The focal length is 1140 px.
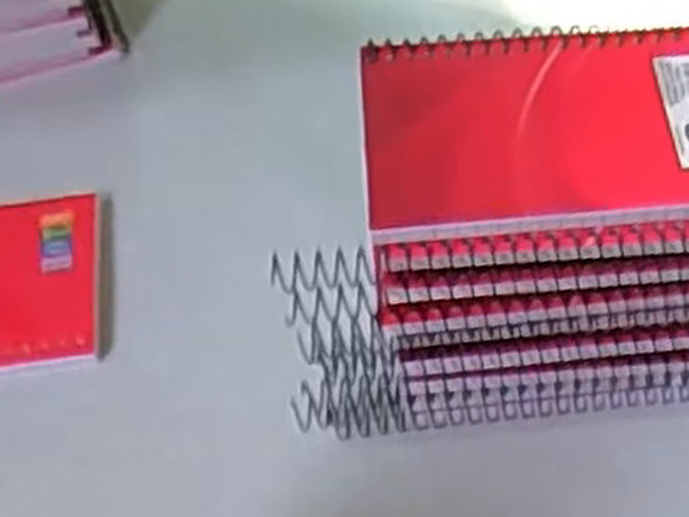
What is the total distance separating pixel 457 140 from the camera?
353 mm

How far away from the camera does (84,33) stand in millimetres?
521

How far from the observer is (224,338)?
0.428 m

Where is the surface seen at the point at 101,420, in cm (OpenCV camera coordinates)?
(-8.5, 5.8, 41.2)

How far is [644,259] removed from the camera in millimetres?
338

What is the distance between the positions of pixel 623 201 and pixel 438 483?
0.113 meters

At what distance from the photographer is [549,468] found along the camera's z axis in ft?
1.234

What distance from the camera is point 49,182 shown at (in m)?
0.487

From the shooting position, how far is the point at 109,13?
543 mm

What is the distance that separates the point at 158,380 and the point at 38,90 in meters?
0.168

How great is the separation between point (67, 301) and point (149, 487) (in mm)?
88

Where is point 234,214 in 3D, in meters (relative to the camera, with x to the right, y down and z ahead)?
(-0.043, -0.017, 0.466)

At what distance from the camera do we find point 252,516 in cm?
38.1

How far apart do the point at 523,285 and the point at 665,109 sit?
0.248 feet

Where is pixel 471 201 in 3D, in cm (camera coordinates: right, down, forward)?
(3.8, -1.7, 34.0)

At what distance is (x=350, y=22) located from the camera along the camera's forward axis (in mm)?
536

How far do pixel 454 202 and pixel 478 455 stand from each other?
9.3cm
